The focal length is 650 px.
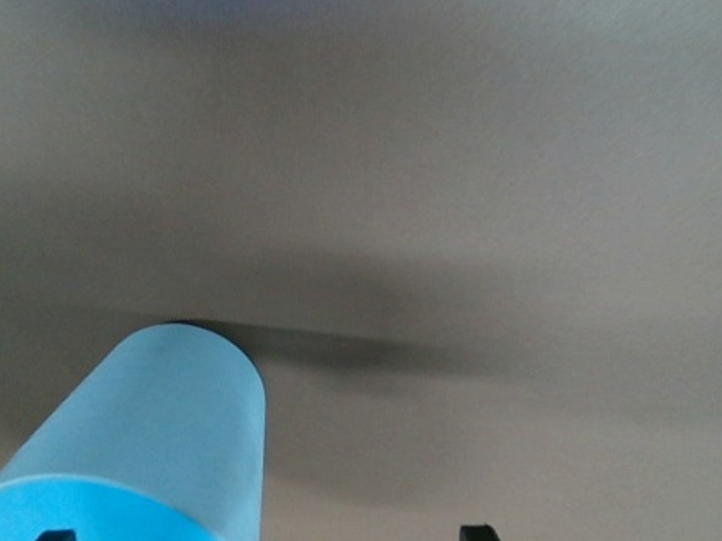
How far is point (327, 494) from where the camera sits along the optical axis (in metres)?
0.248

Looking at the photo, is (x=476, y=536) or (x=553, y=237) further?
(x=553, y=237)

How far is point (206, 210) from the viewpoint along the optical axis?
19.5 centimetres

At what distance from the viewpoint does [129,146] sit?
7.35 inches

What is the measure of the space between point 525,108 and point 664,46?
0.117ft

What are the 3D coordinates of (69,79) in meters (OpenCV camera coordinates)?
(-0.082, -0.054, 0.179)

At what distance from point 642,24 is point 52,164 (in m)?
0.166

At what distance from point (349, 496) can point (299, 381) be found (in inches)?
2.26

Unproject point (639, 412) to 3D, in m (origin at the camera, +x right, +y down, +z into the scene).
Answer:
(0.093, 0.048, 0.223)

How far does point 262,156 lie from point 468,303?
0.256 feet

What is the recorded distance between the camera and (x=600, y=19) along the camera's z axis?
0.549 ft

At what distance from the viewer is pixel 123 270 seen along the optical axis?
20.6 centimetres

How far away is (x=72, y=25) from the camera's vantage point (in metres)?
0.172

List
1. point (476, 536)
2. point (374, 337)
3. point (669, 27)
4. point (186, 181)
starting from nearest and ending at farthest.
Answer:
point (476, 536) < point (669, 27) < point (186, 181) < point (374, 337)

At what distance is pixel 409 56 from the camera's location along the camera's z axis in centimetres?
17.3

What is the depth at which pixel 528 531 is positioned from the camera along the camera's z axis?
9.91 inches

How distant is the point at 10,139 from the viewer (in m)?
0.187

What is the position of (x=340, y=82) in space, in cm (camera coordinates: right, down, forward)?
(-0.6, -5.0, 17.7)

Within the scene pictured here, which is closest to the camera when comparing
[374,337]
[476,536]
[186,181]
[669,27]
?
[476,536]

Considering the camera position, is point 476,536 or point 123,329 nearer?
point 476,536

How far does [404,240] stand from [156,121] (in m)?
0.080

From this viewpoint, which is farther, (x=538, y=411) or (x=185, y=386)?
(x=538, y=411)

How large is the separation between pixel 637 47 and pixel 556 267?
0.063 metres
